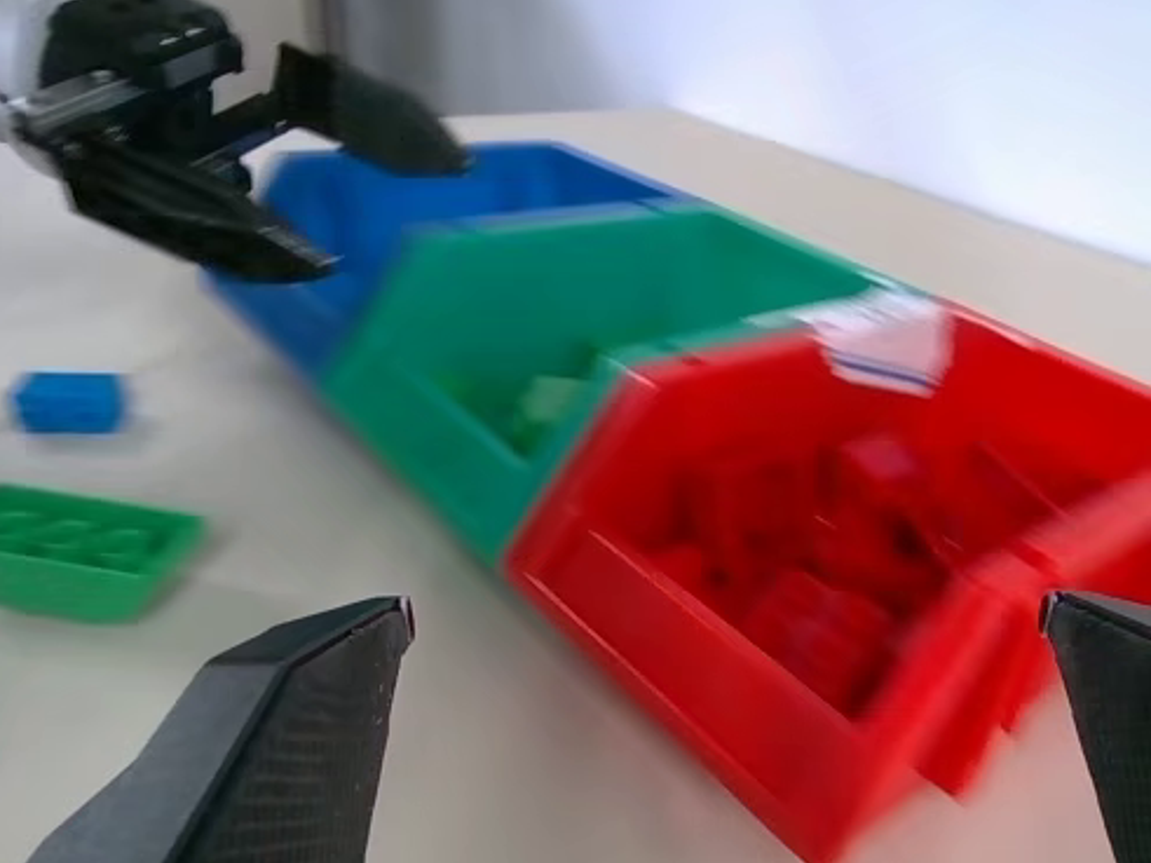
object width the blue block at pixel (x=52, y=402) (centimeters): 2.1
the red bin at pixel (x=791, y=636) distance from viewpoint (centimeters): 22.6
